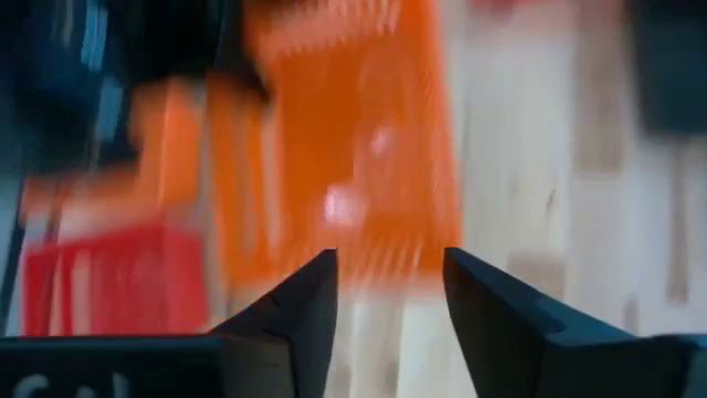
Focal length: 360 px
Question: Along the approach axis only, how far from the fingertips to the red basket @ column 114, row 282 in centimeters? A rough figure will do. Number only.
Answer: 21

Question: What's the left-right and up-down distance between where the gripper is pointing and the red basket @ column 114, row 282 in centimeters? A rough figure will do.
Answer: 25 to the left, 14 down

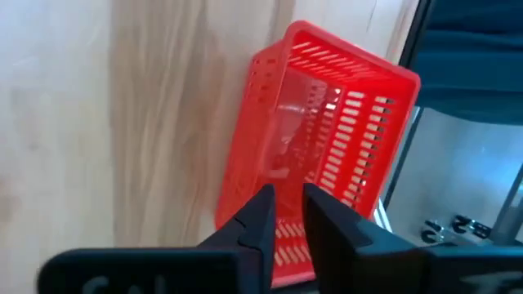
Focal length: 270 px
Question: Along the approach axis only, how far from the fingertips to the red basket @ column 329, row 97 in centimeters? A rough figure will do. Number only.
Answer: 12

Question: What's the left-right and up-down distance between where the gripper is pointing and the red basket in centimeters? A rough figure will do.
Answer: 4 to the right, 2 up

